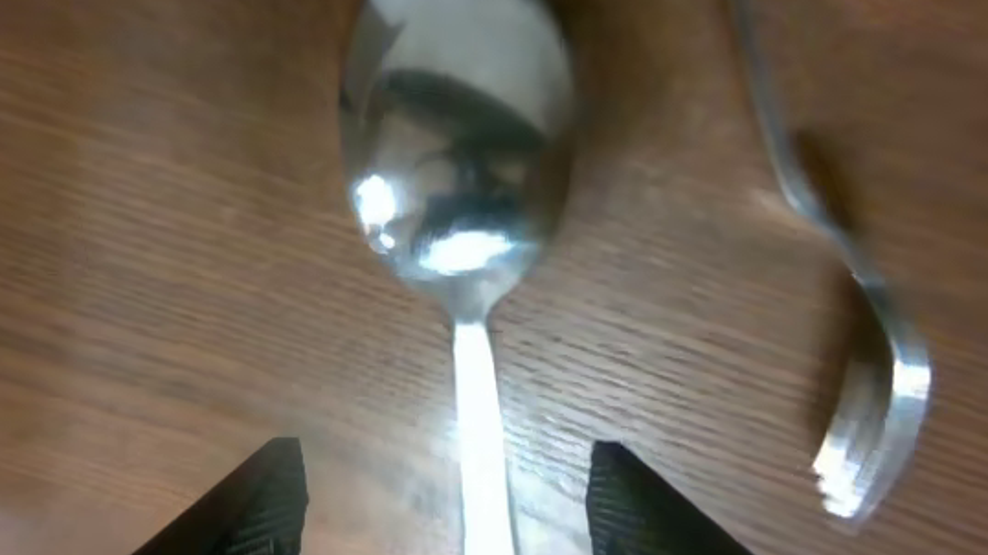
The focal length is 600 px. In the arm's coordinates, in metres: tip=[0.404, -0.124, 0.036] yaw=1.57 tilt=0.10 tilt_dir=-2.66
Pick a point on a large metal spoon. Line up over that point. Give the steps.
Large metal spoon: at (454, 107)
Going straight down, the gripper lands at: (448, 341)
Error right in the picture: about 0.001 m
Error up in the picture: about 0.053 m
Picture right, in the arm's axes = (cos(yaw), sin(yaw)) = (cos(1.57), sin(1.57)) = (0.001, 1.000)
Picture up, in the arm's axes = (-sin(yaw), cos(yaw)) = (-1.000, 0.001)
Move = error right * picture right + error up * picture up = 0.001 * (0.001, 1.000) + 0.053 * (-1.000, 0.001) = (-0.053, 0.001) m
New position = tip + move = (0.404, -0.124) + (-0.053, 0.001) = (0.351, -0.123) m
Distance to move = sqrt((-0.053)^2 + 0.001^2) = 0.053 m
Already lined up (within 0.02 m)? 0.053 >= 0.02, so no
